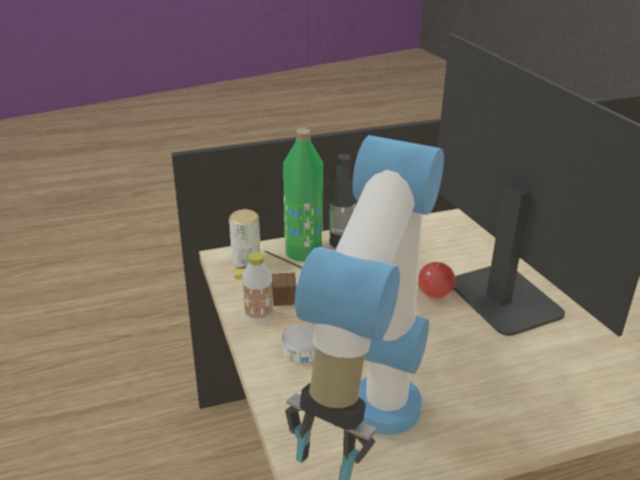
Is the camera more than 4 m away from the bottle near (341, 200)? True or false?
False

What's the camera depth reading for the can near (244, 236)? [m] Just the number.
1.64

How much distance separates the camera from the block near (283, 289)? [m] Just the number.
1.54

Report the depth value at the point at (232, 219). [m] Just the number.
1.63

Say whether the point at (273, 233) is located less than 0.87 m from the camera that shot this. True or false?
False

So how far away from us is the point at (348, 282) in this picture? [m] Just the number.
0.86

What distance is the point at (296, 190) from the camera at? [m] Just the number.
1.61

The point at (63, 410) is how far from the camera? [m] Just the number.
2.39

